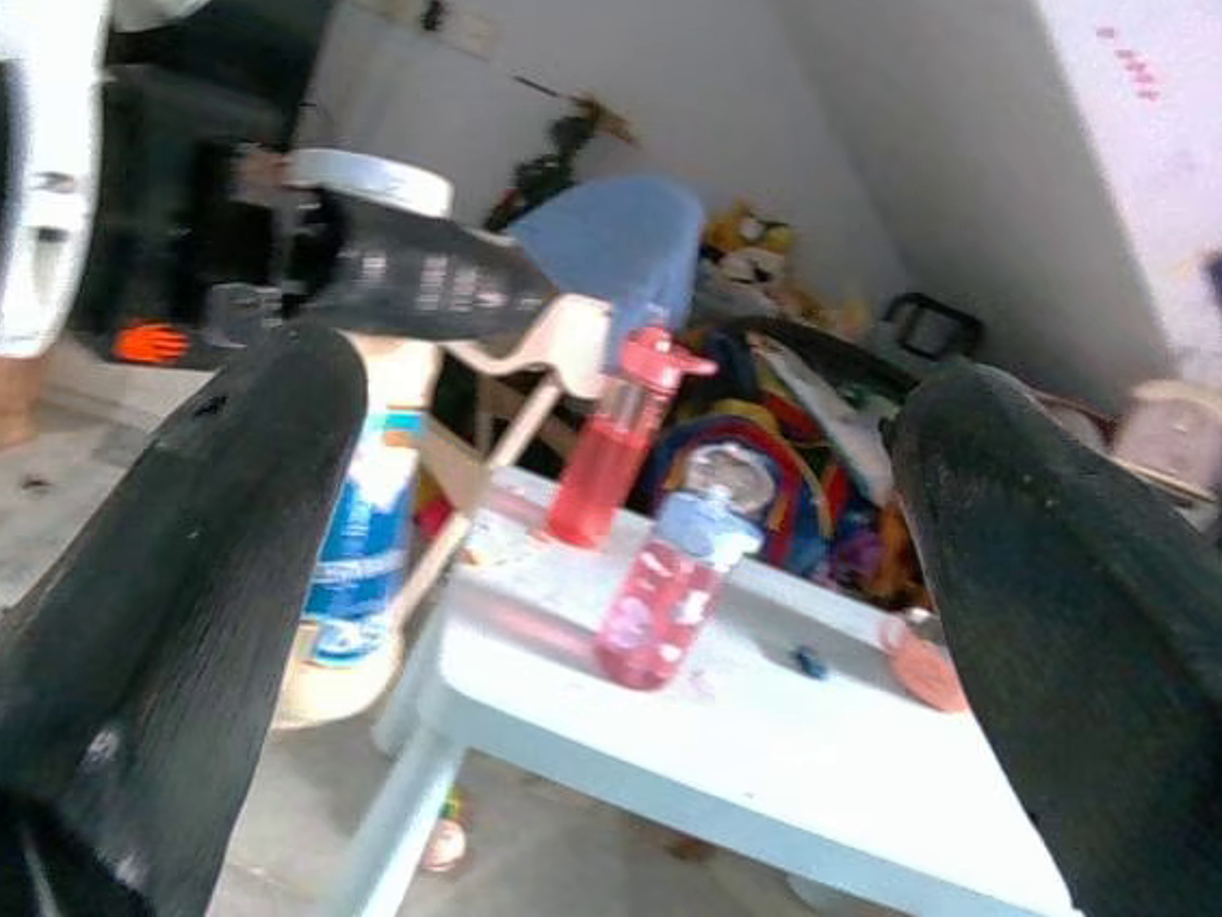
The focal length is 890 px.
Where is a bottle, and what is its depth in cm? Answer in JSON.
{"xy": [618, 430], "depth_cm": 98.8}
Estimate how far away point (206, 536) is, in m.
0.065
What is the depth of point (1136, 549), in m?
0.066
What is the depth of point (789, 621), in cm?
104.0
